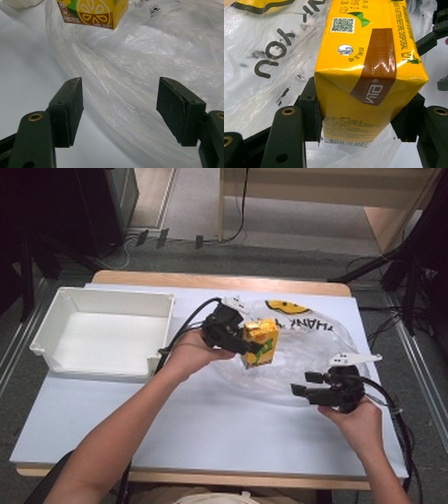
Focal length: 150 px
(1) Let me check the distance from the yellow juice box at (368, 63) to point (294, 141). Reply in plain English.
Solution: Estimated: 4.1 cm.
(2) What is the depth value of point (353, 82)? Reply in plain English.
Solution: It's about 6.1 cm away.
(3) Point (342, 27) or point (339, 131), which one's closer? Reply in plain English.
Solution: Point (342, 27) is closest.
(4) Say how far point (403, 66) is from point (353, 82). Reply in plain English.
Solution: 2.1 cm
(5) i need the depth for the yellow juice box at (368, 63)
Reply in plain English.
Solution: Somewhere near 6.1 cm.
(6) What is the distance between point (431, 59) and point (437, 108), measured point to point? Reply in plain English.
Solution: Roughly 26.5 cm.
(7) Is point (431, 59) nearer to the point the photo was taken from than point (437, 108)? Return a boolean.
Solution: False
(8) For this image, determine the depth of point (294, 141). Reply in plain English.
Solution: The camera is 5.5 cm from point (294, 141).
